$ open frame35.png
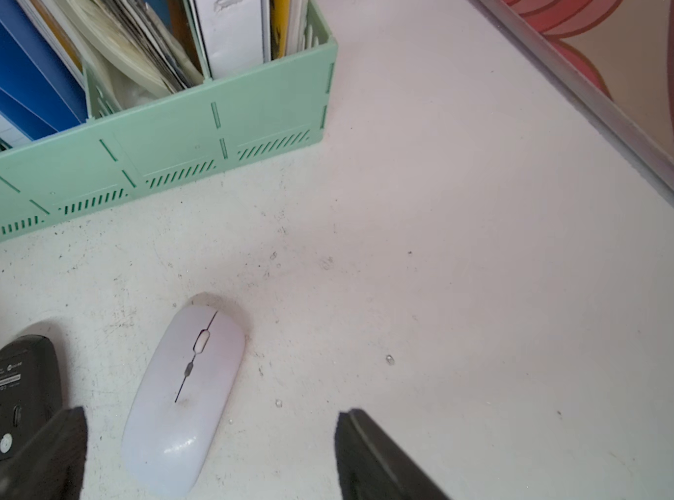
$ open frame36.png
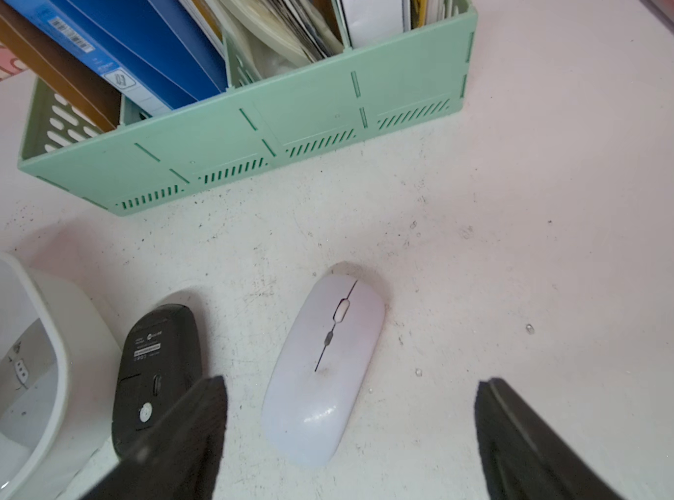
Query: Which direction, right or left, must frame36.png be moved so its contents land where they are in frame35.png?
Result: Left
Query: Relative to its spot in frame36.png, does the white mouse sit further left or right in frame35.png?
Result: Left
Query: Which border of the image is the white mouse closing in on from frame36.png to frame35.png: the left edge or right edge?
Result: Left edge
